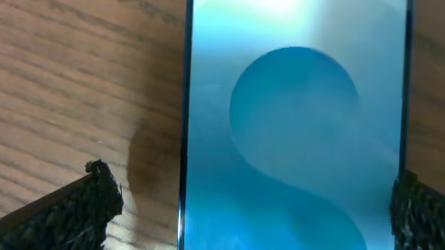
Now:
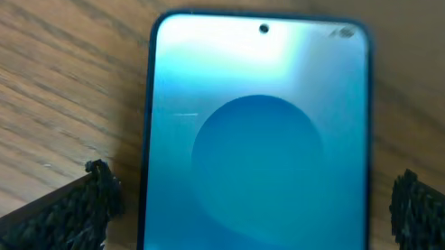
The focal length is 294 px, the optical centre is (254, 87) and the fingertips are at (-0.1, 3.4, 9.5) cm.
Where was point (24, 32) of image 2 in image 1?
[62, 22]
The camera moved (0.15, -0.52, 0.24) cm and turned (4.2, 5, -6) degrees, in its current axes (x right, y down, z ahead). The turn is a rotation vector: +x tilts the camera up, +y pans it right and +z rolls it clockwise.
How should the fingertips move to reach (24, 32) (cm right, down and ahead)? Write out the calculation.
In image 1: (62, 22)
Lens distortion: small
With the camera's turn undone = (62, 22) rotated by (-4.2, -5, 6) degrees = (34, 19)
Disparity in y = 19 − 32 = -13 px
Pixels from centre = 19 − 87 = -68 px
Depth = (focal length × move down − pixels from centre × move ahead) ÷ disparity = (294 × (-0.52) − (-68) × 0.24) ÷ (-13) = (-152.88 − (-16.32)) ÷ (-13) = -136.56 ÷ (-13) = 10.5 cm
Right of the camera = (x − centre x) × depth ÷ focal length = (24 − 254) × 10.5 ÷ 294 = -8.2 cm
Down from the camera = (y − centre y) × depth ÷ focal length = (32 − 87) × 10.5 ÷ 294 = -2.0 cm
From the fingertips = (right, down, depth) − fingertips = (-8.2, -2.0, 10.5) − (-0.1, 3.4, 9.5) = (-8.1, -5.4, 1.0) cm
Between the fingers? no
